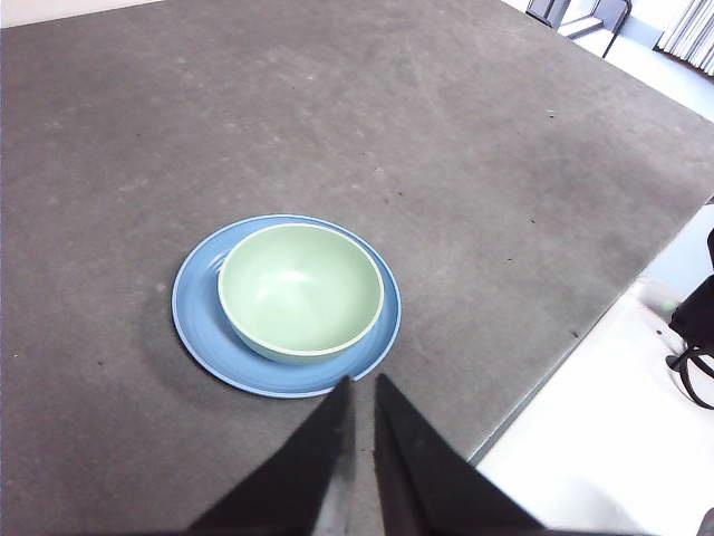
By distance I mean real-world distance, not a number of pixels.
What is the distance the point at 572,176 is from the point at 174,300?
536mm

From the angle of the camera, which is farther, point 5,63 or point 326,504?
point 5,63

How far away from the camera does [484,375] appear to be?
18.17 inches

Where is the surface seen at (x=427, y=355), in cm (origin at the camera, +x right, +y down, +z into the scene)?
(5.7, 8.0, 46.4)

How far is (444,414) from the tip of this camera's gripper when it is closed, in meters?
0.33

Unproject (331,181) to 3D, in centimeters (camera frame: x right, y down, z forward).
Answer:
(-3.9, -10.2, 59.3)

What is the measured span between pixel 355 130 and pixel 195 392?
40.4cm

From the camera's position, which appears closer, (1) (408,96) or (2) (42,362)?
(2) (42,362)

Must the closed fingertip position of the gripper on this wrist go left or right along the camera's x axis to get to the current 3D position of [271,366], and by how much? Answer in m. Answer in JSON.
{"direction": "left", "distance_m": 0.080}

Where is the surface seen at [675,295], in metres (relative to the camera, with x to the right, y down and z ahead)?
(0.349, 0.030, 0.574)

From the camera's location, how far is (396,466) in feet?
0.29

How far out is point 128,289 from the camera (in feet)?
1.48

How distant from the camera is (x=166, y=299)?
0.45m

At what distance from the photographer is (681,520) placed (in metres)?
0.41

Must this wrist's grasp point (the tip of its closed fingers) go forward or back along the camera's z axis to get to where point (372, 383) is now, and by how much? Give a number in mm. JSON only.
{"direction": "forward", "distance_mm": 314}

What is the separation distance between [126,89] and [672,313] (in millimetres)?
689

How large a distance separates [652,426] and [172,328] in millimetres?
434

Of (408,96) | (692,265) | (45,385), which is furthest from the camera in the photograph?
(408,96)

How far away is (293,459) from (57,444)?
35.6 centimetres

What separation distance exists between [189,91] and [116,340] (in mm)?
372

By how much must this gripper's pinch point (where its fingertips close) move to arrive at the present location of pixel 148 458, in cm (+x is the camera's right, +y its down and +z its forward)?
(-15.6, 10.6, 24.2)

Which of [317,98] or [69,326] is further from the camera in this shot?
[317,98]

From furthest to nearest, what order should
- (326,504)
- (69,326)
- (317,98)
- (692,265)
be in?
(317,98), (692,265), (69,326), (326,504)

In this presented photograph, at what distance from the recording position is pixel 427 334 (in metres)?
0.48

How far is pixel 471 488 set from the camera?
75 millimetres

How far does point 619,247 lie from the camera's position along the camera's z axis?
2.015 ft

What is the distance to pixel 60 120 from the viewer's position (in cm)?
57.5
